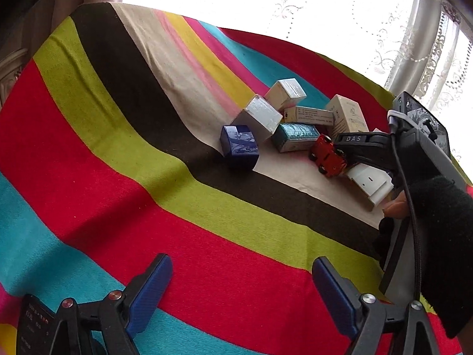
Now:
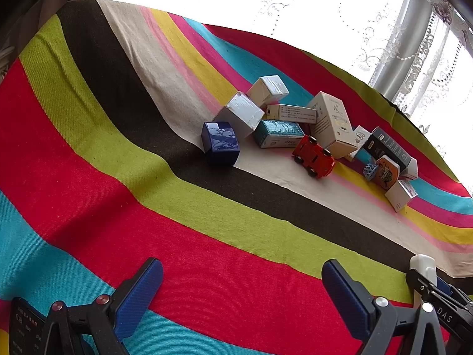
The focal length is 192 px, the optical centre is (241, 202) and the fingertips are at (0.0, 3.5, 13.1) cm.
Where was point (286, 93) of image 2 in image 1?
[303, 96]
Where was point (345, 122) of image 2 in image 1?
[362, 125]
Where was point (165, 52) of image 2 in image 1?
[182, 55]
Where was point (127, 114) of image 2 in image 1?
[146, 117]
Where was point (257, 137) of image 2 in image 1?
[276, 141]
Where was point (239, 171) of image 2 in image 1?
[259, 175]
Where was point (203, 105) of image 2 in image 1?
[221, 109]
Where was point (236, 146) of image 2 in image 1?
[255, 150]
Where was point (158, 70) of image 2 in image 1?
[176, 73]
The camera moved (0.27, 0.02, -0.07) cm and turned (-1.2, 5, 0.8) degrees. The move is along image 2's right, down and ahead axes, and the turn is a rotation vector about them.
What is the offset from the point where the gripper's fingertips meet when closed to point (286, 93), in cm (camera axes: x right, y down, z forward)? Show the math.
In image 1: (303, 96)
Lens distortion: too large to triangulate
Depth by eye ≈ 24.1 cm
Right of the camera ≈ 6.5 cm
Down from the camera ≈ -15.8 cm
From the fingertips = (right, down, depth) − fingertips = (6.5, -15.8, 24.1) − (0.0, 3.5, 13.1) = (6.5, -19.3, 11.0) cm
Between the fingers? no
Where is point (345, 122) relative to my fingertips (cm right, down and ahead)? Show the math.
In image 1: (362, 125)
Lens distortion: too large to triangulate
Depth by eye ≈ 24.7 cm
Right of the camera ≈ 16.2 cm
Down from the camera ≈ -12.4 cm
From the fingertips = (right, down, depth) − fingertips = (16.2, -12.4, 24.7) − (0.0, 3.5, 13.1) = (16.2, -15.9, 11.6) cm
Between the fingers? no
